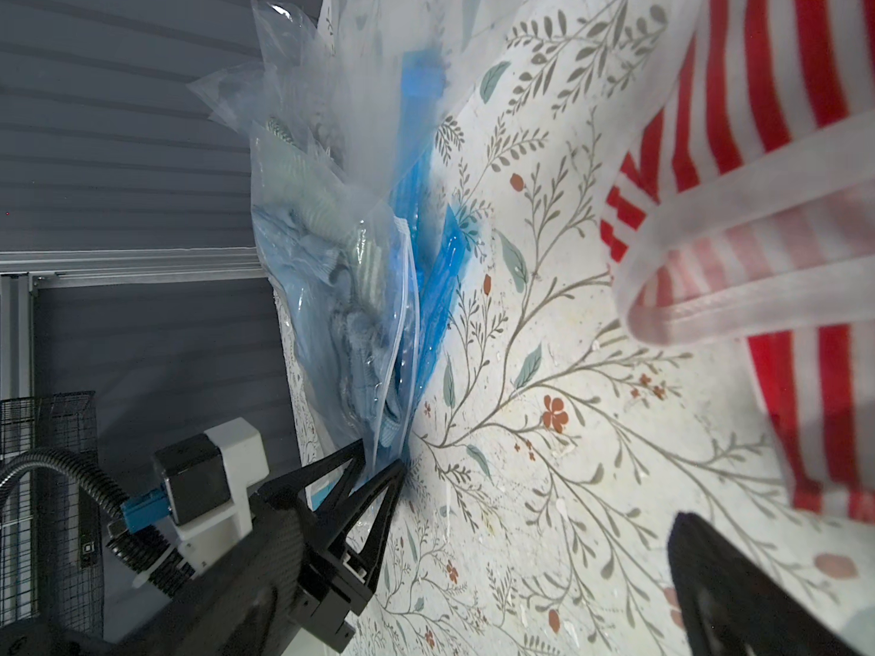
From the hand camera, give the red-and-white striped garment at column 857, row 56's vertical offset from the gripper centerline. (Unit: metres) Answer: 0.095 up
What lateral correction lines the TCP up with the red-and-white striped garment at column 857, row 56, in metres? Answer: 0.071 right
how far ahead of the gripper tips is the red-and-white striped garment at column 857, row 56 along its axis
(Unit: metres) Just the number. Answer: 0.027
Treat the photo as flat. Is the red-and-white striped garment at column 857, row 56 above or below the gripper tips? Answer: above
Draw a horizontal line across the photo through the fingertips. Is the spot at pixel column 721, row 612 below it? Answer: yes
